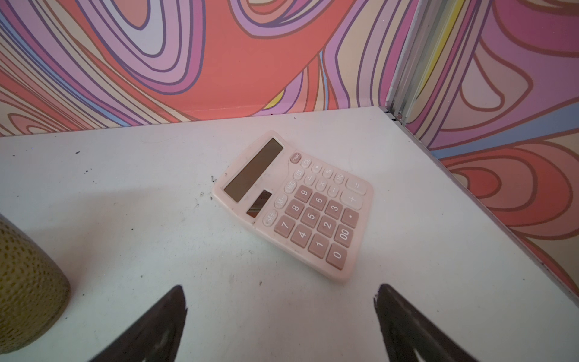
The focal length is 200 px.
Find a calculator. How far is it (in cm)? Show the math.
Pixel: (294, 199)
Opposite edges: (234, 161), (362, 238)
Span in the image = √((362 - 234)² + (238 - 161)²) = 149 px
Real span ≈ 14.7 cm
Distance = focal length · real span / span in the image = 200 · 14.7 / 149 = 19.7 cm
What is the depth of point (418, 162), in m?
0.275
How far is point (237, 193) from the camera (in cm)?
20.2
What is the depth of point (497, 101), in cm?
25.6
